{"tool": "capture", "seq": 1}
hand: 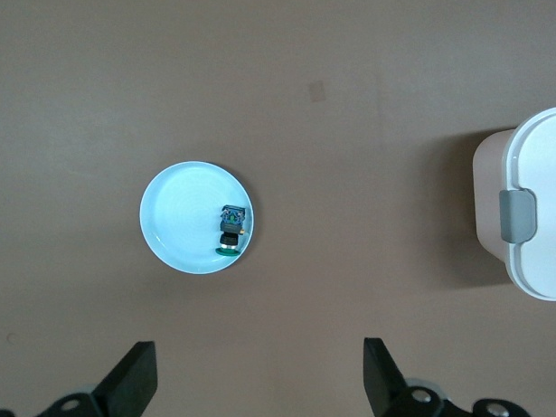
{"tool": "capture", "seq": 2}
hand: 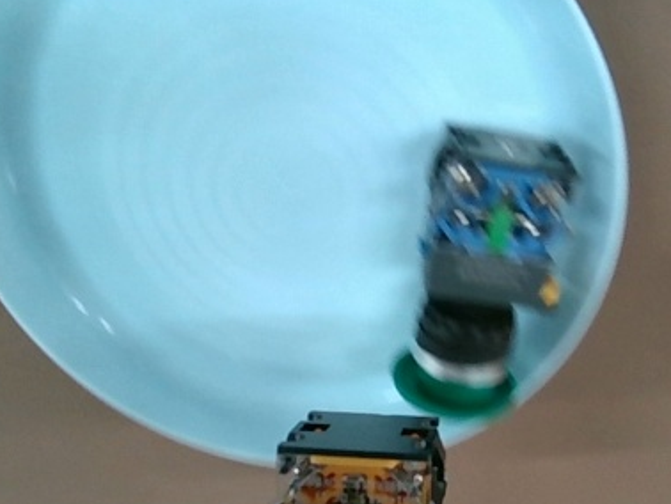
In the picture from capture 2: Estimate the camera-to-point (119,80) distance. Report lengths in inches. about 7.8 inches
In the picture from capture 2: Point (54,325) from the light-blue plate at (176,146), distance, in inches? about 2.8 inches
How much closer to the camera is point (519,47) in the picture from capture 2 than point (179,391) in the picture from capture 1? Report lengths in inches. 18.0 inches
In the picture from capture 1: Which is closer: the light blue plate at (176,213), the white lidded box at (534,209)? the white lidded box
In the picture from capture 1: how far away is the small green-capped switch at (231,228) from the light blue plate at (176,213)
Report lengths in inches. about 4.0 inches
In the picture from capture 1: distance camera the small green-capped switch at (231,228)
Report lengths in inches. about 21.7 inches
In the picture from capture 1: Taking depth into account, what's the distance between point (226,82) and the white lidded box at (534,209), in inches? about 17.8 inches
